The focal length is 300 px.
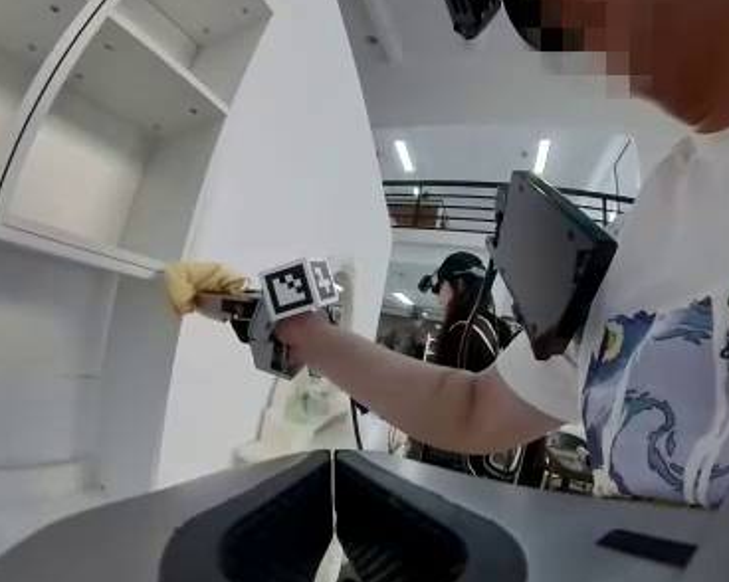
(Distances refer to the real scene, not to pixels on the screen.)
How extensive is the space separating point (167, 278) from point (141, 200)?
26.7 centimetres

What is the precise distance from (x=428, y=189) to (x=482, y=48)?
88.60 inches

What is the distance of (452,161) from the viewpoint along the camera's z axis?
16.203 feet

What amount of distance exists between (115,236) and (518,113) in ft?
16.996

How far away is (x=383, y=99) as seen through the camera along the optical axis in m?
4.394

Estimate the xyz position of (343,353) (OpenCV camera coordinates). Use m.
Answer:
(-0.026, 0.080, 0.375)

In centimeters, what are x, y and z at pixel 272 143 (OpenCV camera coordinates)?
(-30.9, -51.3, 94.7)

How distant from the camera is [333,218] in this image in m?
1.472

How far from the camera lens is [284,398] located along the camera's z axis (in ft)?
3.704

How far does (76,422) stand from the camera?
43.1 centimetres

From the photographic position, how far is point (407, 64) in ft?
12.659

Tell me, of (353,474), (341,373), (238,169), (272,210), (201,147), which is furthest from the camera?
(272,210)

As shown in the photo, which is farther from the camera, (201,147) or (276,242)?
(276,242)

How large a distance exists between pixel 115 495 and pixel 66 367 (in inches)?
11.42

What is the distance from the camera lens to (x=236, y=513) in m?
0.056

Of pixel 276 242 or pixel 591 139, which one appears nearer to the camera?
pixel 276 242

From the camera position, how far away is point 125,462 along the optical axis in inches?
16.62

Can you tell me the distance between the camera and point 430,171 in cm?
522.8

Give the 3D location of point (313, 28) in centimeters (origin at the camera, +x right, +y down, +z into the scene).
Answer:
(-19.8, -116.7, 107.8)

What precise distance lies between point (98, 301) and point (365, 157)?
1644 millimetres

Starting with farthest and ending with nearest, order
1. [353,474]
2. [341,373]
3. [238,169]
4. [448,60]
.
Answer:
[448,60], [238,169], [341,373], [353,474]

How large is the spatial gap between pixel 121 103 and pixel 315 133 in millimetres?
904

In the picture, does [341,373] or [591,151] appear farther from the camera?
[591,151]
